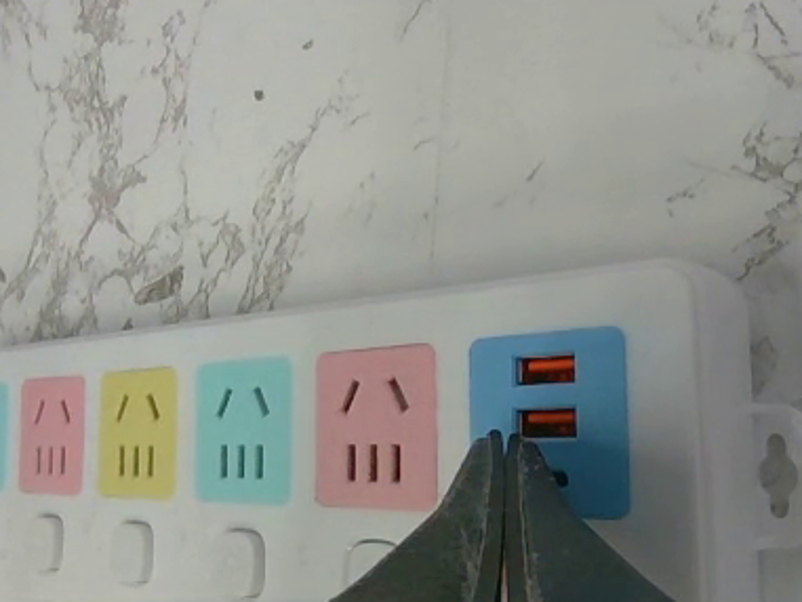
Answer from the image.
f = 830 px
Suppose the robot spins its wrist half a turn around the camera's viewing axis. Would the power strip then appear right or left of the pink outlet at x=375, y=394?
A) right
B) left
A)
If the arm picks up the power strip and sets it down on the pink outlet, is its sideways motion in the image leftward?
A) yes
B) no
B)
